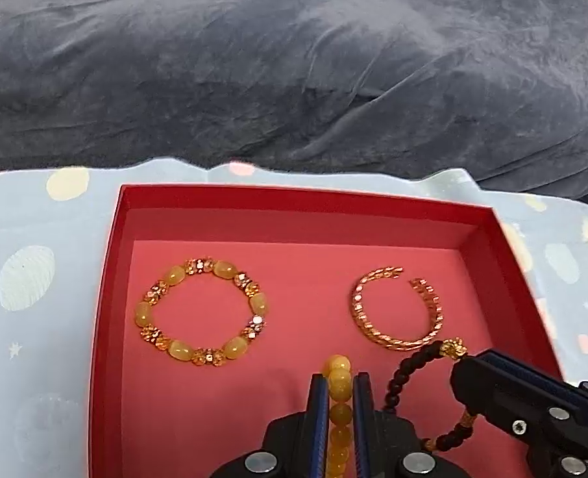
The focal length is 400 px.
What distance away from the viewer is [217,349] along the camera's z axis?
20.6 centimetres

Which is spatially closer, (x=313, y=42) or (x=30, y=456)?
(x=30, y=456)

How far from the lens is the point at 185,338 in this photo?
0.207 meters

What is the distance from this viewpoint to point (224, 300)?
0.226 m

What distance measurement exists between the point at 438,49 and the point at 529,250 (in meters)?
0.551

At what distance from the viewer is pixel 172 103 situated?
642mm

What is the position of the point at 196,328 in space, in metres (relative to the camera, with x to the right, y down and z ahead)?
(-0.054, 0.048, 0.211)

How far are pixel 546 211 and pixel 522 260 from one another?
11.5 centimetres

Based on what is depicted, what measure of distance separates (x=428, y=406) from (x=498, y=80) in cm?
74.9

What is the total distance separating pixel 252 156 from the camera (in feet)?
2.581

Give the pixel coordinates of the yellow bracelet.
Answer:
[339, 418]

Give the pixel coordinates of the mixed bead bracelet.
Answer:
(200, 312)

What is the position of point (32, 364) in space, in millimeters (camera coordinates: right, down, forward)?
(-146, 63, 178)

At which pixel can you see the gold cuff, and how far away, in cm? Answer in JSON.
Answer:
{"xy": [399, 312], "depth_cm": 24.2}

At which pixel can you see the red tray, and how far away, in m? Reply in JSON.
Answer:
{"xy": [304, 201], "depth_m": 0.232}

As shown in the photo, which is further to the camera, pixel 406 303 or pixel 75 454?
pixel 406 303

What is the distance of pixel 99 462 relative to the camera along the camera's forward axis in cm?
12.7

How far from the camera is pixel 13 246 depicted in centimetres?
21.8

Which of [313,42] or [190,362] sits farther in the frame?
[313,42]

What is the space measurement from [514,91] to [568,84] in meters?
0.226

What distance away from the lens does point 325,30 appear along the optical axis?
2.064ft
